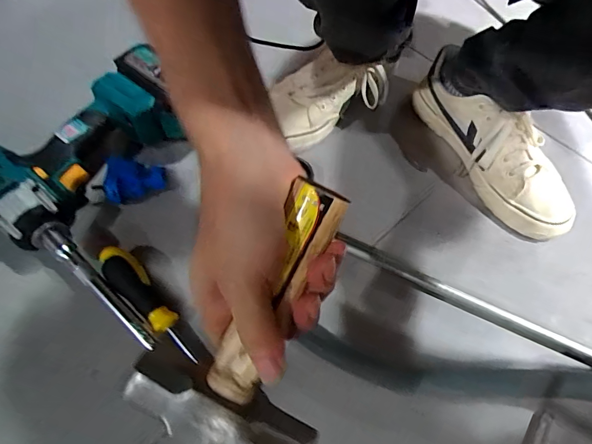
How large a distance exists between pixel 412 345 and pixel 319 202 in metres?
0.244

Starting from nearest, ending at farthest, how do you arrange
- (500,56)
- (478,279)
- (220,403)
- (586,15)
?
(220,403) → (586,15) → (500,56) → (478,279)

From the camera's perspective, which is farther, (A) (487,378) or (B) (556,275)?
(B) (556,275)

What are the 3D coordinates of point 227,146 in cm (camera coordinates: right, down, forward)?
(-3.5, -3.9, 20.2)

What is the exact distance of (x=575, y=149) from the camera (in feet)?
1.787

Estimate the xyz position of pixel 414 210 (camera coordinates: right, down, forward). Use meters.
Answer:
(0.143, -0.014, 0.467)

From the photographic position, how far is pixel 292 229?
20.9cm

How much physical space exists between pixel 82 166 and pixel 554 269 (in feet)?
1.767

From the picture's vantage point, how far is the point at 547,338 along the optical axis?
1.276 ft

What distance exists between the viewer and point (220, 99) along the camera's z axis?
0.210 metres

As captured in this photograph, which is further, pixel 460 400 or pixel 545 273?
pixel 545 273

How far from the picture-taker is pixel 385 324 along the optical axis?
388 mm

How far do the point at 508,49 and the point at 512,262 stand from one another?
0.229 m

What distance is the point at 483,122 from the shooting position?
0.449 meters

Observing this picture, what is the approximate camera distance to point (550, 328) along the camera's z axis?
1.314 feet

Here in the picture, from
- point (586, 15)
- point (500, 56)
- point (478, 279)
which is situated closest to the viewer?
point (586, 15)

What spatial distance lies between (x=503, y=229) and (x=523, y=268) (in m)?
0.052

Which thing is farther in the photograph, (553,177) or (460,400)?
(553,177)

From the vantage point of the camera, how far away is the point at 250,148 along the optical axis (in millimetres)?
203

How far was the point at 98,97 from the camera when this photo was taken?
1.487ft

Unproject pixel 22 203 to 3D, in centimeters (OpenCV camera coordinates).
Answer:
(-26.5, -1.8, 38.8)

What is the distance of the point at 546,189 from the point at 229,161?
408mm

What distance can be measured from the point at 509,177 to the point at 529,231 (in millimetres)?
67
